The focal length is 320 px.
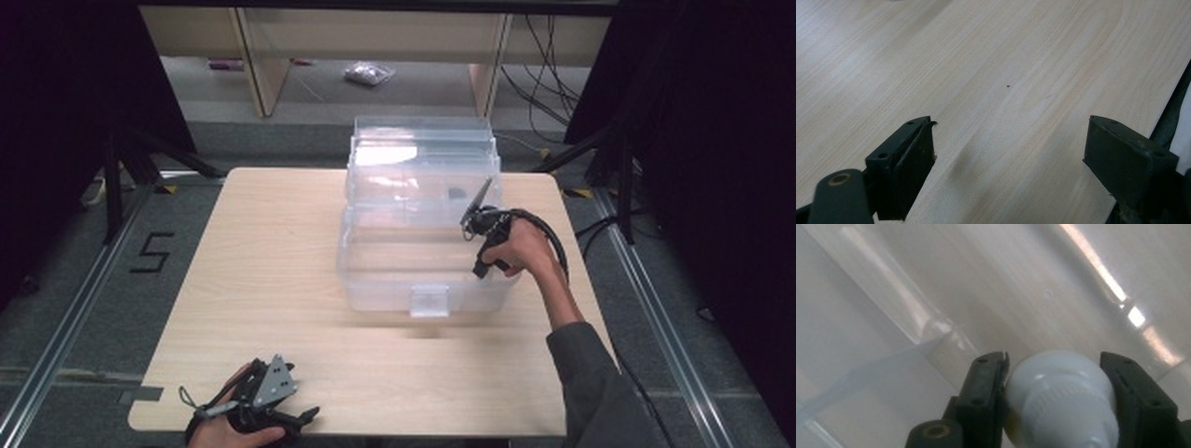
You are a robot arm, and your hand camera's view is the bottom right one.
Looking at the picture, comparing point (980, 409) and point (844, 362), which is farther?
point (844, 362)

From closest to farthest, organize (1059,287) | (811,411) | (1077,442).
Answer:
(1077,442), (1059,287), (811,411)

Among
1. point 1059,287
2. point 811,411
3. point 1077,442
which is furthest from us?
point 811,411

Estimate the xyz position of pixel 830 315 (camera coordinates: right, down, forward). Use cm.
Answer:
(-8.5, -1.1, 17.8)

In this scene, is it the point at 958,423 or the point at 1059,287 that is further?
the point at 1059,287

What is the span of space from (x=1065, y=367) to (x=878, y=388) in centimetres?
12.9

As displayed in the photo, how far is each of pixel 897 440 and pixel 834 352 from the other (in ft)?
0.20

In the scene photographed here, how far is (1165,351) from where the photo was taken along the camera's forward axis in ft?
0.54

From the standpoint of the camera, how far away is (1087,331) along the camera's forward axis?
0.17 metres

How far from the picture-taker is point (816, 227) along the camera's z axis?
17.3 cm

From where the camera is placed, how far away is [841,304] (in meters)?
0.18

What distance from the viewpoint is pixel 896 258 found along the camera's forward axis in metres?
0.17

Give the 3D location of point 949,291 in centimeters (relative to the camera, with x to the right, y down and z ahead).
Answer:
(-2.2, -2.3, 17.1)

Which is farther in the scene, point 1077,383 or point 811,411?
point 811,411

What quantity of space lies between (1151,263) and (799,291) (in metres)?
0.18

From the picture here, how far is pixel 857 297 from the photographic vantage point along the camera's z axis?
176 mm

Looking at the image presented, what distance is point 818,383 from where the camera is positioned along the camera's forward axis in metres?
0.18

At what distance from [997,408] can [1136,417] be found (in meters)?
0.03

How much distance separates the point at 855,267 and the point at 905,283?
26 mm

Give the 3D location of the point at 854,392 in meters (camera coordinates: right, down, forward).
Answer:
(-0.076, 0.031, 0.183)

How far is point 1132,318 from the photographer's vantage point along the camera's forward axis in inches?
6.48

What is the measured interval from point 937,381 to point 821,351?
64 mm

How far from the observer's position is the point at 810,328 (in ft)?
0.59
